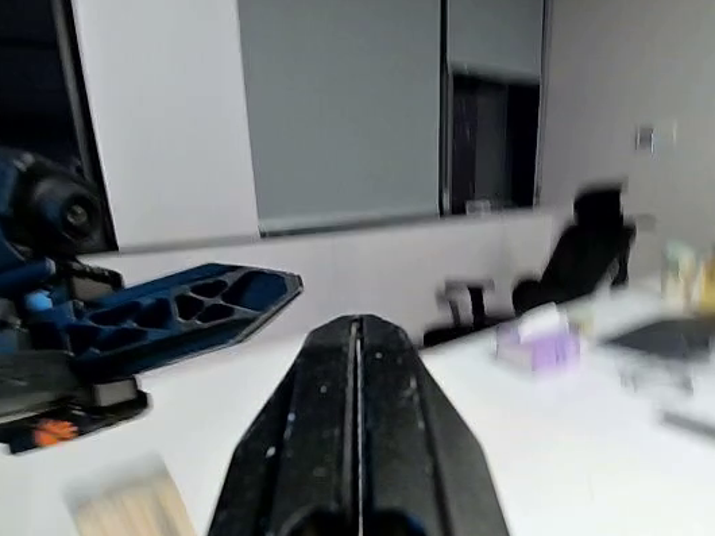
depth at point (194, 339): 15.3 cm
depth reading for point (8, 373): 13.7 cm
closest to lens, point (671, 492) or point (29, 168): Point (29, 168)
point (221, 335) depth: 15.3 cm
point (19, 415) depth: 13.9 cm
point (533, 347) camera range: 71.9 cm
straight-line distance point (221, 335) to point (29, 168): 12.4 cm
